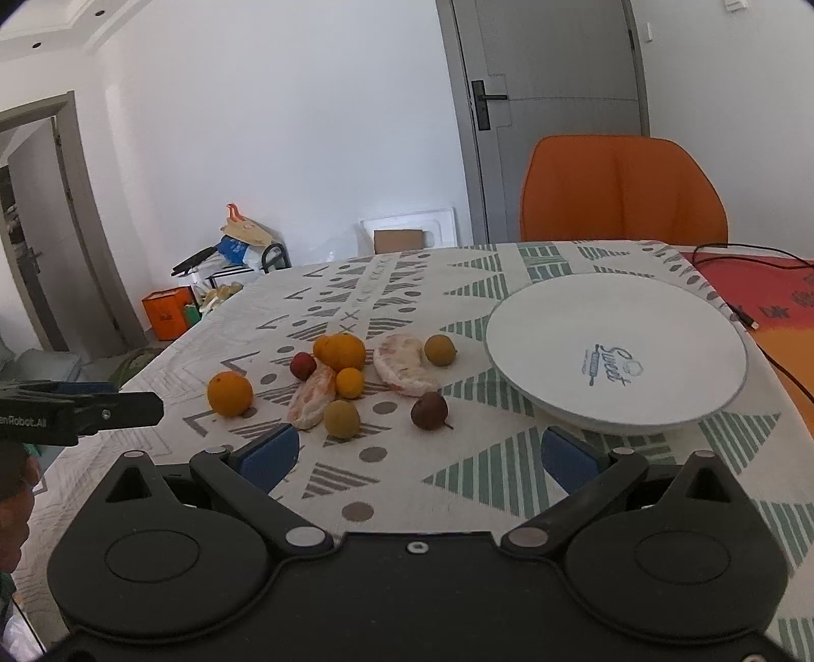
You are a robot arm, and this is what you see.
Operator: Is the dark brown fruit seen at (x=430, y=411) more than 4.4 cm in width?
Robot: No
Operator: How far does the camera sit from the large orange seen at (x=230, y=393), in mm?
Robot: 295 mm
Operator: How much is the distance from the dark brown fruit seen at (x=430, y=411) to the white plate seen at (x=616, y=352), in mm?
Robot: 164 mm
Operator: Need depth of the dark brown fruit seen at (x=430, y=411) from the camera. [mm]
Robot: 254 mm
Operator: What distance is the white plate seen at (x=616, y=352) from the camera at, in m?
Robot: 0.287 m
